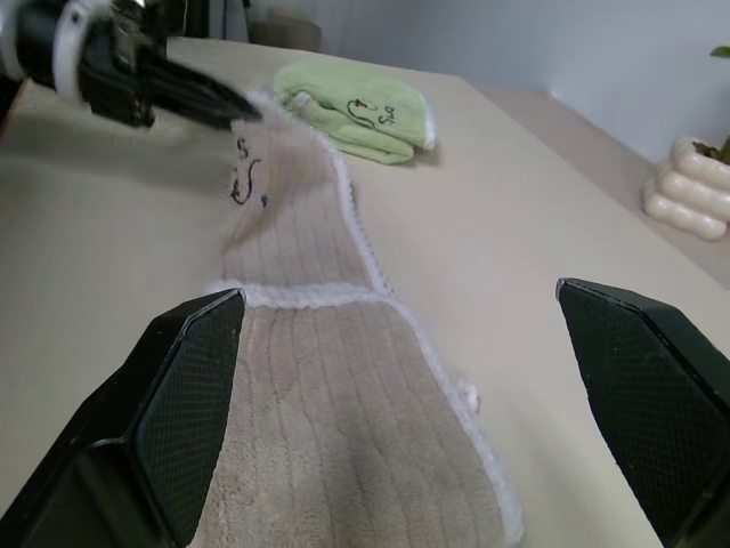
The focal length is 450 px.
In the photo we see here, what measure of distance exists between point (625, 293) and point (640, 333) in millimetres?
14

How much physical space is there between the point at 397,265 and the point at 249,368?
13.3cm

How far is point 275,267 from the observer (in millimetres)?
285

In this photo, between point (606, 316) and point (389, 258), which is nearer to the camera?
point (606, 316)

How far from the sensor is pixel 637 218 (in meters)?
0.499

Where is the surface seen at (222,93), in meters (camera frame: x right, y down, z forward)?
(-0.091, -0.115, 0.293)

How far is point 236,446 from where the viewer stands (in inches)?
7.65

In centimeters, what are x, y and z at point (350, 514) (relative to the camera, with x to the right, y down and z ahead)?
(-0.5, 9.8, 17.9)

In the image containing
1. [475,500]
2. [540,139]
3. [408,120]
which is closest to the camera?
[475,500]

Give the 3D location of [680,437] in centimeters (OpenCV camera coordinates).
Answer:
(4.6, 2.4, 6.4)

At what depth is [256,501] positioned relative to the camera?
0.178 metres

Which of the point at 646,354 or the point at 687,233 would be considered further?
the point at 687,233

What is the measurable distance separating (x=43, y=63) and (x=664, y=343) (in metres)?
0.333

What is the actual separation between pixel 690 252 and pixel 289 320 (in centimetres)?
44.1

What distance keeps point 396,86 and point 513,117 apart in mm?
258

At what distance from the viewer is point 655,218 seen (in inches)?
20.27

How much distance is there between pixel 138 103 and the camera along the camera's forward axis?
275mm

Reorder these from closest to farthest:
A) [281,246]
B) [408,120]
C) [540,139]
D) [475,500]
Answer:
[475,500] → [281,246] → [408,120] → [540,139]

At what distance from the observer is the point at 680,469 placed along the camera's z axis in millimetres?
64

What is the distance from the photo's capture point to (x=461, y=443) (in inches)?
8.40

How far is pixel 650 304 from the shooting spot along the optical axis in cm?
7.7

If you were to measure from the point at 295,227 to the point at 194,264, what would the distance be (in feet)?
0.253

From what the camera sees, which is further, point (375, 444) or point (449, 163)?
point (449, 163)
